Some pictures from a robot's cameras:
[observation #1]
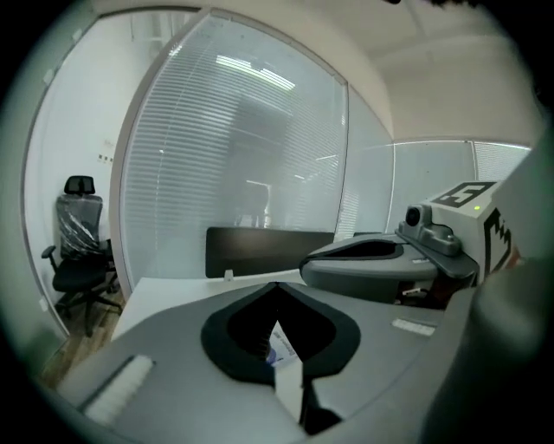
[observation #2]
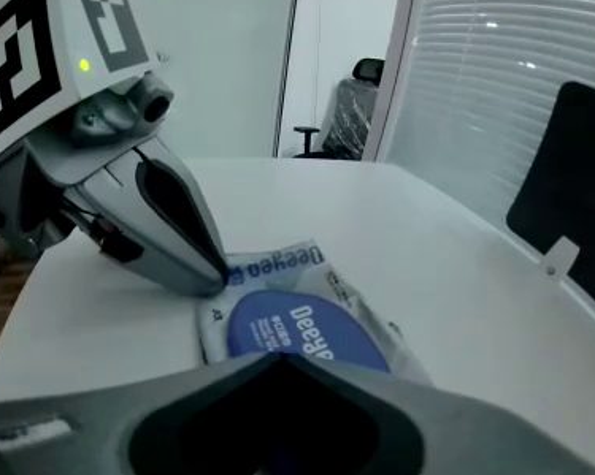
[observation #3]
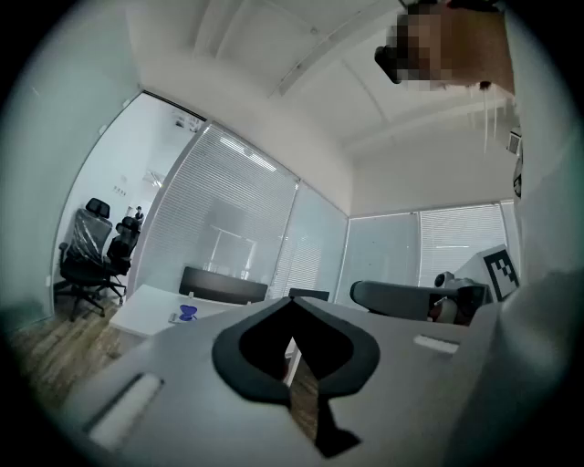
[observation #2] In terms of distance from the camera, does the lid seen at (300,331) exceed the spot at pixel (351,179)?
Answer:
nope
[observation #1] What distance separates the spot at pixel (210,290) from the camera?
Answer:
18.0in
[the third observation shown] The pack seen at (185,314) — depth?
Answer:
25.1in
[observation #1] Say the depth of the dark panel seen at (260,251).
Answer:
24.2in
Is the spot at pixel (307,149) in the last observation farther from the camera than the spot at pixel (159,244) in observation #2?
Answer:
yep
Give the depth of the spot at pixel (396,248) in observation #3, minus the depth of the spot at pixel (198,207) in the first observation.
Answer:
45.0in
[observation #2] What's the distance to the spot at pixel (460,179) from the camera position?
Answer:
15.6in
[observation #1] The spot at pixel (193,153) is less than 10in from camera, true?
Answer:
nope
